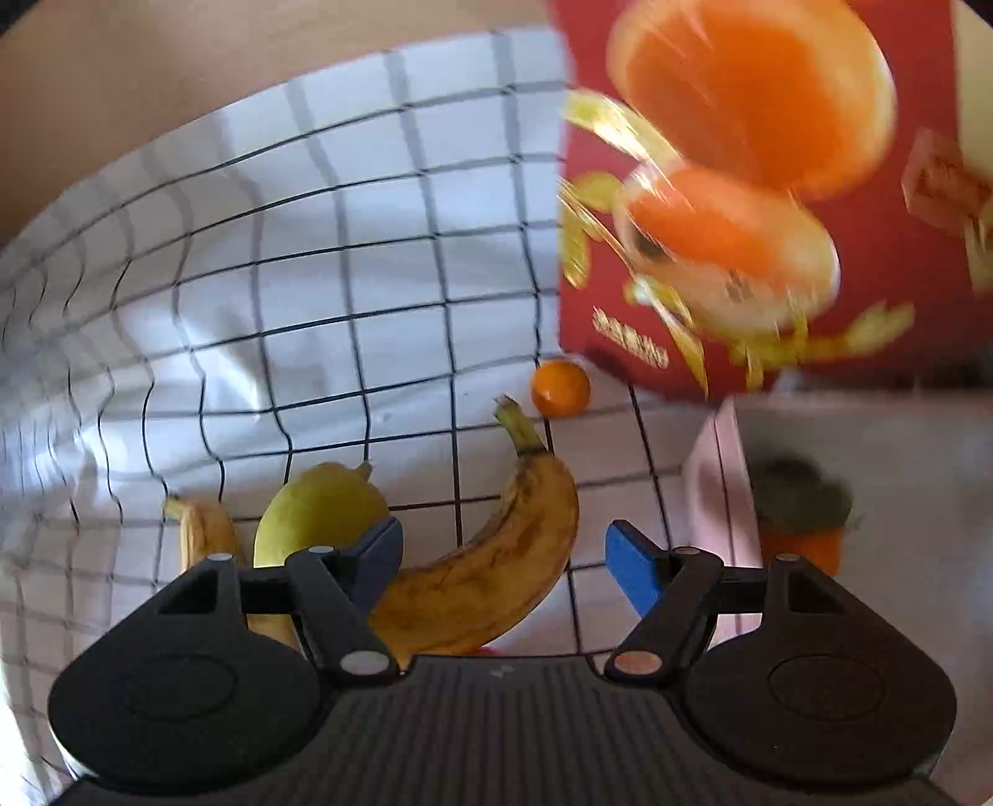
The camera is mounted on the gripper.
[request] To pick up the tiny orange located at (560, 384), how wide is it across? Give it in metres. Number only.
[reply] 0.028
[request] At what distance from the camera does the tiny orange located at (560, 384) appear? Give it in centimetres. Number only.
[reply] 21.6
